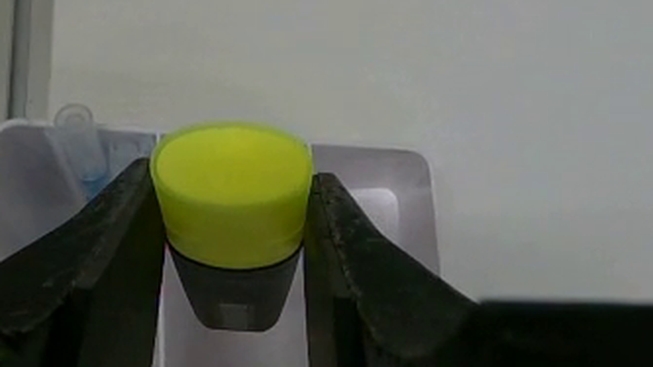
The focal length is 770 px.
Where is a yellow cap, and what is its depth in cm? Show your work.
Pixel: (232, 181)
Edge pixels: (157, 195), (306, 195)
Span in pixels = 306 - 157 = 149 px
Physical span ~ 2.4 cm
Distance from the camera = focal length * physical span / span in pixels = 770 * 2.4 / 149 = 12.4 cm
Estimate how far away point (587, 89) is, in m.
0.371
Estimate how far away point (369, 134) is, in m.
0.365
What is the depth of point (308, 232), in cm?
12.1
